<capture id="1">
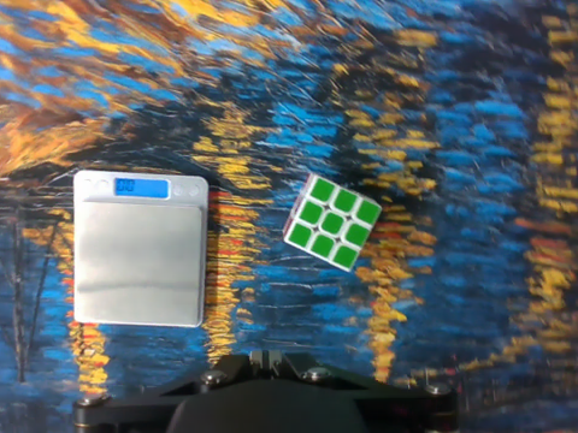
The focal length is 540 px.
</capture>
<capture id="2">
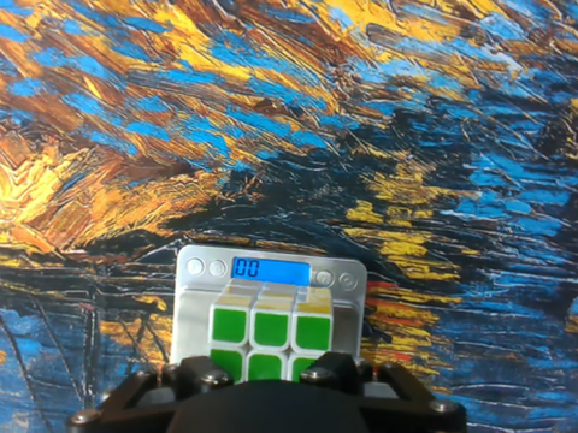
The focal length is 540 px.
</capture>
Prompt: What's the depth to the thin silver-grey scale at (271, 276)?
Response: 11.8 inches

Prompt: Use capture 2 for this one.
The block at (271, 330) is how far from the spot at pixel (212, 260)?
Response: 4.3 inches

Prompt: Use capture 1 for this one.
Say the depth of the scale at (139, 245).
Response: 17.2 inches

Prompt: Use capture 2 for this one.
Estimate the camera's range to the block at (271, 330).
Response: 7.9 inches

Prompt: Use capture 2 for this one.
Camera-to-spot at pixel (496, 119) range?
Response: 11.5 inches

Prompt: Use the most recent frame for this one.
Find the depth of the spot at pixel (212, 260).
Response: 11.8 inches

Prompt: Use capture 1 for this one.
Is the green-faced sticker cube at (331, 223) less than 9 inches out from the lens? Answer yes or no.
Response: No

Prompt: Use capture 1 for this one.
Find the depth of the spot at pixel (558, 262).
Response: 18.5 inches

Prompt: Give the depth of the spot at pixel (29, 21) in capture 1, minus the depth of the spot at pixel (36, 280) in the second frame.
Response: 4.0 inches

